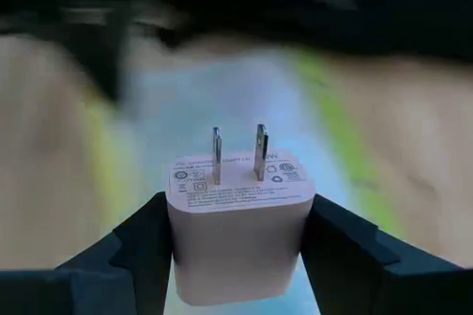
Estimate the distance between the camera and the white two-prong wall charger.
approx. 79 mm

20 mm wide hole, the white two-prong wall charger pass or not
no

